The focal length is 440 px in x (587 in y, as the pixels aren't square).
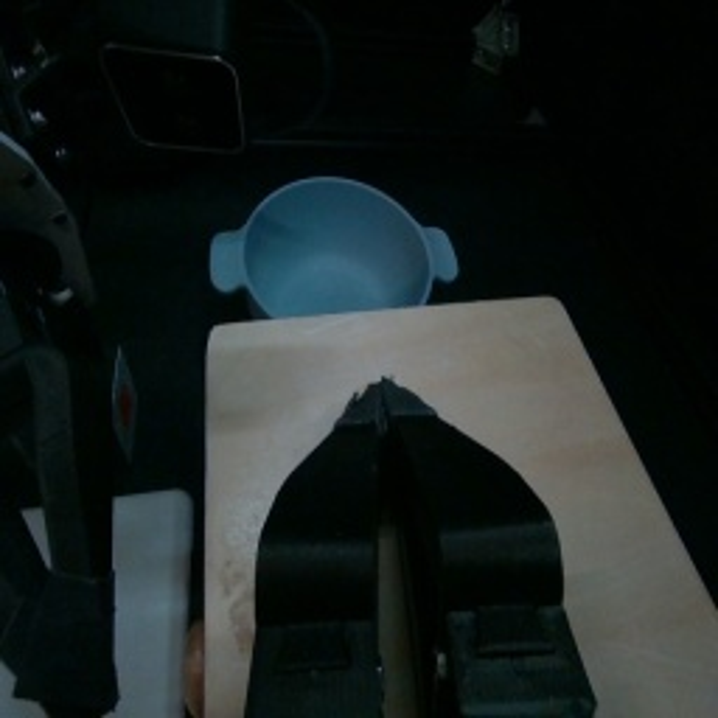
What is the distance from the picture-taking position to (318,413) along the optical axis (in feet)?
0.477

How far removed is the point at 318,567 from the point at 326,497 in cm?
1.3

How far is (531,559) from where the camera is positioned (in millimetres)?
72

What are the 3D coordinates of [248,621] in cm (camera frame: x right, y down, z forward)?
(-2.9, 5.1, 11.3)

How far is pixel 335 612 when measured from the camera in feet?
0.235

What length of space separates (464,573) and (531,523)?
0.014 m

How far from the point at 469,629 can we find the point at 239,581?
6.9 centimetres

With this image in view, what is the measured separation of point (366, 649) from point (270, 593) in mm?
17

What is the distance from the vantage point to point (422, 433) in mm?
106

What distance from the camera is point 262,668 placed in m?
0.068

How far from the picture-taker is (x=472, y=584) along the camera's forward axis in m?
0.072

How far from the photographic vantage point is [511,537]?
7.3 cm

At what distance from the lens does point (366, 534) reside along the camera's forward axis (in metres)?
0.075

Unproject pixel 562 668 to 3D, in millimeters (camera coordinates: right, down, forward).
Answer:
(31, 36, 66)

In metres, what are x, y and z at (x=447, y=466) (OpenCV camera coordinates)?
(0.018, 0.017, 0.092)

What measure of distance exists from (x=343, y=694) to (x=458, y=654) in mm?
19

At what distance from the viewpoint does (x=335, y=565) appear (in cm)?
7.2
